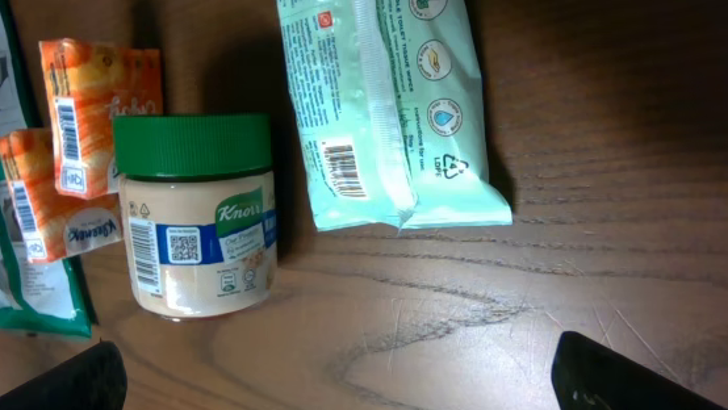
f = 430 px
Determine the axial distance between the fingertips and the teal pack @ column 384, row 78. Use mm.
86 millimeters in the pointing direction.
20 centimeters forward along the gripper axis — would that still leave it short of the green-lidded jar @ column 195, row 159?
no
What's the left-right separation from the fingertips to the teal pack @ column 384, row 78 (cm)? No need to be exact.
From here, 2 centimeters right.
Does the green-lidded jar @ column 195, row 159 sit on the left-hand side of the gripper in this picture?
yes
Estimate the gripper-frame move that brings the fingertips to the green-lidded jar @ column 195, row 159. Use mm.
Move 51 millimeters left, 25 millimeters up and 82 millimeters forward.
